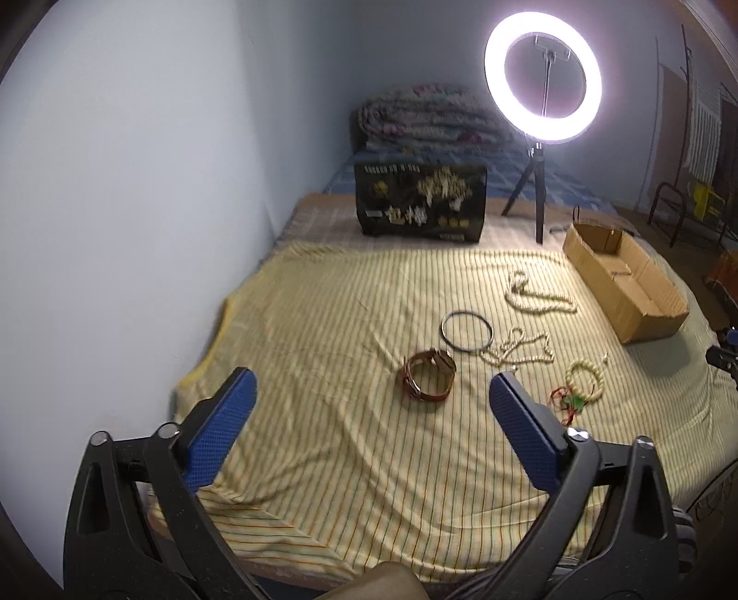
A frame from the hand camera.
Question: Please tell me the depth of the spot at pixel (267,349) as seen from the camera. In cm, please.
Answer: approx. 35cm

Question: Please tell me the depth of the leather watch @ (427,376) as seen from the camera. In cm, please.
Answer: approx. 31cm

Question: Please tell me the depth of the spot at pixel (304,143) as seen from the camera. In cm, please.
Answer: approx. 67cm

